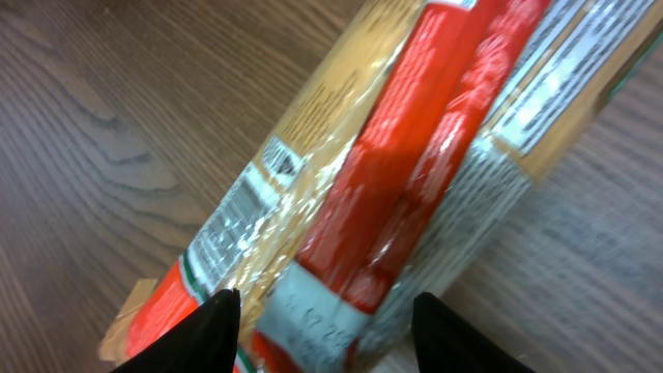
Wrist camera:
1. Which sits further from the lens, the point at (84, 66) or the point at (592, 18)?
point at (84, 66)
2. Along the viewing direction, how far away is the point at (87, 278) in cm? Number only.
18.8
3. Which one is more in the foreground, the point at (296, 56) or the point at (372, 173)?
point at (372, 173)
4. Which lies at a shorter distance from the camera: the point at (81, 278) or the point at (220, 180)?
point at (220, 180)
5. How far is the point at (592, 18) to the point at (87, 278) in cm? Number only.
24.8
